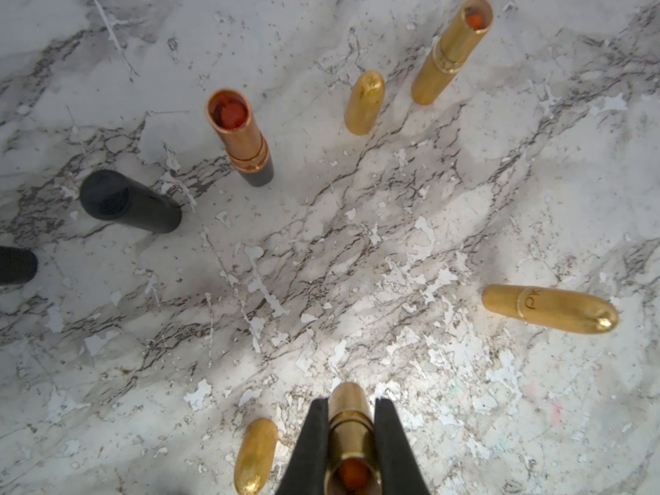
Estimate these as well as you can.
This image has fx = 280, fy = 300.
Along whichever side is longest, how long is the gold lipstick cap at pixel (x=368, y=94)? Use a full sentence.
Physically, the gold lipstick cap at pixel (x=368, y=94) is about 0.036 m in length.
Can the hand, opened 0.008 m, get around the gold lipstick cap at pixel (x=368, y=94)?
No
